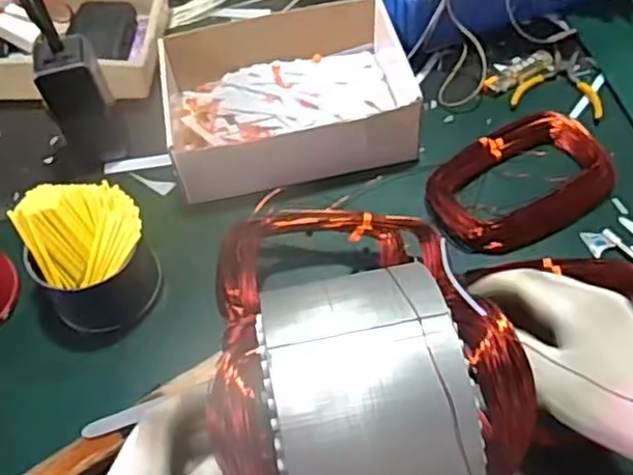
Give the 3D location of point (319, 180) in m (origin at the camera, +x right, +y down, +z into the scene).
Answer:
(0.003, -0.057, 0.689)

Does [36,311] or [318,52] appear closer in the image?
[36,311]

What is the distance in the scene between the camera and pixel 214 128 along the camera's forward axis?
2.391ft

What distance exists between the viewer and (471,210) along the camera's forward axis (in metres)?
0.649

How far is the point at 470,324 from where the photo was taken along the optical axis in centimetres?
37.6

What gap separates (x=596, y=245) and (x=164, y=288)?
40.1 centimetres

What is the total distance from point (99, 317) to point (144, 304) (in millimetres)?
42

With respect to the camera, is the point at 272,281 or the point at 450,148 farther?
the point at 450,148

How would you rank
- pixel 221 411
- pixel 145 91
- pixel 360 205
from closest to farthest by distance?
pixel 221 411
pixel 360 205
pixel 145 91

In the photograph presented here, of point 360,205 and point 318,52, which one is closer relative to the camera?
point 360,205

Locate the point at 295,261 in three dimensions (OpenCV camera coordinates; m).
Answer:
(-0.020, 0.023, 0.648)

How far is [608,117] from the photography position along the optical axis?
2.351 ft

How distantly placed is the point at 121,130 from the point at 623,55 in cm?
55.9

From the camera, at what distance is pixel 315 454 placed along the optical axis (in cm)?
34.4

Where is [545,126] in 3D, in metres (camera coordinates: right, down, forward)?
(0.227, -0.110, 0.680)

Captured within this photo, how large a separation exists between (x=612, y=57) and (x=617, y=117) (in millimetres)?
93

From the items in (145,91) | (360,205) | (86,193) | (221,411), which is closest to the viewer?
(221,411)

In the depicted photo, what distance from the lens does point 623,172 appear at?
2.203 feet

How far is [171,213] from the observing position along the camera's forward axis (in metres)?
0.683

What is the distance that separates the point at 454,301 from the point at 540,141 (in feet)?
1.163

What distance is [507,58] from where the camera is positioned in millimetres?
800

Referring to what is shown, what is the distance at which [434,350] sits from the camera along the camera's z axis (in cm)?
35.8

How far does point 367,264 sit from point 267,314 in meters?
0.114
